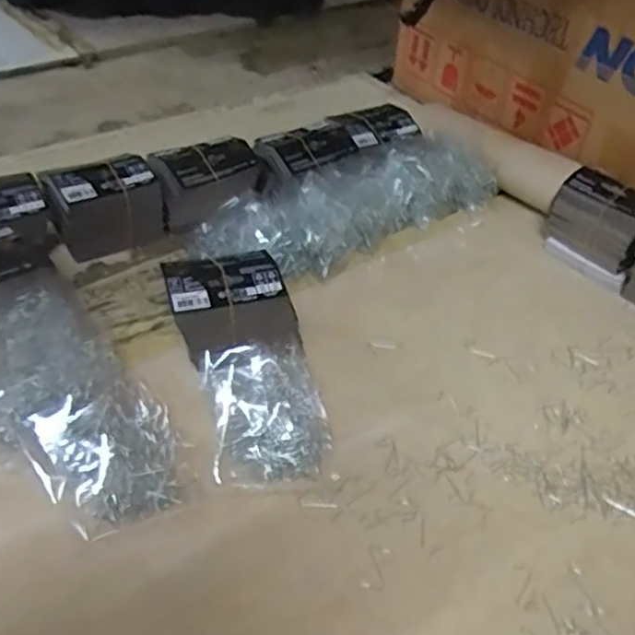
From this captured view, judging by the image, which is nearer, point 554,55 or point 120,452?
point 120,452

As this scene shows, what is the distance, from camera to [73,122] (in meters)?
0.969

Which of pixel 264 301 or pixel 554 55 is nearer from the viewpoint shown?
pixel 264 301

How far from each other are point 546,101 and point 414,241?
277 mm

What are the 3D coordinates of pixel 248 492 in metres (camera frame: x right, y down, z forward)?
(-0.052, 0.133, 0.507)

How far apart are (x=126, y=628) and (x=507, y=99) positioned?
31.24 inches

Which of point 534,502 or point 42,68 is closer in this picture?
point 534,502

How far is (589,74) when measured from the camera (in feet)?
2.639

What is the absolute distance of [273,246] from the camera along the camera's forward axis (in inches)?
26.75

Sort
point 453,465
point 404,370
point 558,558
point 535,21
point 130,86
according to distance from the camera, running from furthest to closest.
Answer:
point 130,86
point 535,21
point 404,370
point 453,465
point 558,558

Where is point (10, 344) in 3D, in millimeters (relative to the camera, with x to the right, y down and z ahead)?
(-240, 22, 541)

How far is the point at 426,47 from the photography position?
1.003 meters

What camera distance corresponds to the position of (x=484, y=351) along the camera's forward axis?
0.641m

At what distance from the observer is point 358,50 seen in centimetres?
119.5

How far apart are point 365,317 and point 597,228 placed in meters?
0.278

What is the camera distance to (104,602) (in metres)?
0.440

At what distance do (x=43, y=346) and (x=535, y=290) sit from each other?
0.481 metres

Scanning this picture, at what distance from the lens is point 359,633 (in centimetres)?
43.3

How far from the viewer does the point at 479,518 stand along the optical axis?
0.506 metres

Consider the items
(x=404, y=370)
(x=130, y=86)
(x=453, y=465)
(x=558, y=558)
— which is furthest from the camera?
(x=130, y=86)

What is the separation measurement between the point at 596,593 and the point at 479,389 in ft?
0.650

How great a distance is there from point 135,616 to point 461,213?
56.9cm

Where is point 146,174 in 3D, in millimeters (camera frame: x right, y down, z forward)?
(-171, -143, 697)
